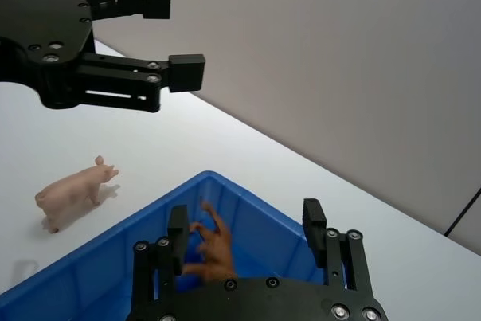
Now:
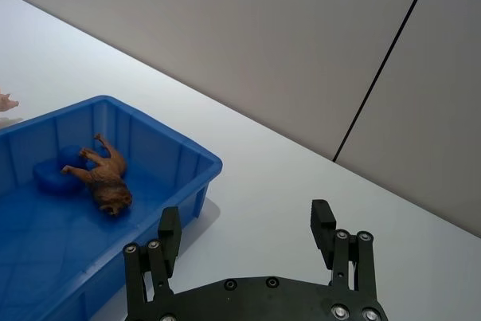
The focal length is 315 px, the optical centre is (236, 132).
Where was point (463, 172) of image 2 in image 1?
out of view
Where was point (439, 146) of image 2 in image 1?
out of view
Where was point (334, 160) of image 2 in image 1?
[446, 234]
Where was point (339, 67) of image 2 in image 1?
[462, 135]
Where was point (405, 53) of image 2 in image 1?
out of view
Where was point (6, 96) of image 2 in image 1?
[110, 168]
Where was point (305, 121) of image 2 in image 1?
[411, 189]
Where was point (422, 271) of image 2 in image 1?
out of view
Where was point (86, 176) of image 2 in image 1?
[199, 272]
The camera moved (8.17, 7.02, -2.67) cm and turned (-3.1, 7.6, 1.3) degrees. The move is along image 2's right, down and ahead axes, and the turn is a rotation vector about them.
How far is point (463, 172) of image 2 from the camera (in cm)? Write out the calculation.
Match in image 1: out of view, so can't triangulate
Estimated depth ≈ 41.9 cm
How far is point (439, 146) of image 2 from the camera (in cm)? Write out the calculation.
Match in image 1: out of view, so can't triangulate
Estimated depth ≈ 42.4 cm
